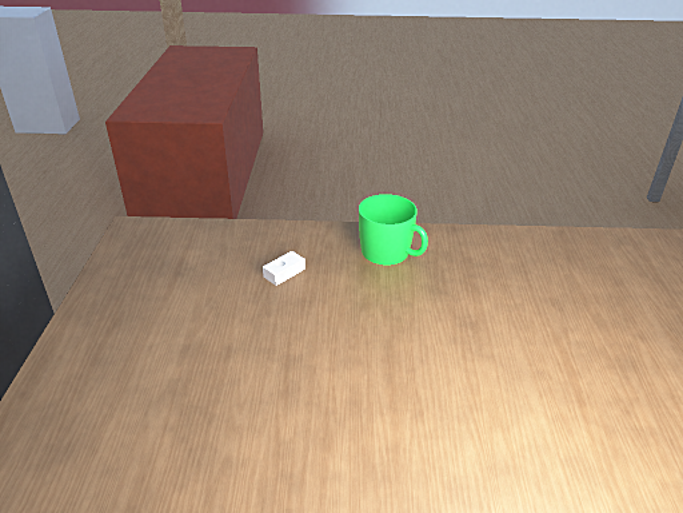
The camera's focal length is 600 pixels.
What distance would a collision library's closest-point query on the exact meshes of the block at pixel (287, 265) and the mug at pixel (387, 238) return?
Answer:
99 mm
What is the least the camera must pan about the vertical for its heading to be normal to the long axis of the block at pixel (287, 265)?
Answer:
45 degrees
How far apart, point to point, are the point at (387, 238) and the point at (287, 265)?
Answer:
162 mm
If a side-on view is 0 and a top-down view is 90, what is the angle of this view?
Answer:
36 degrees
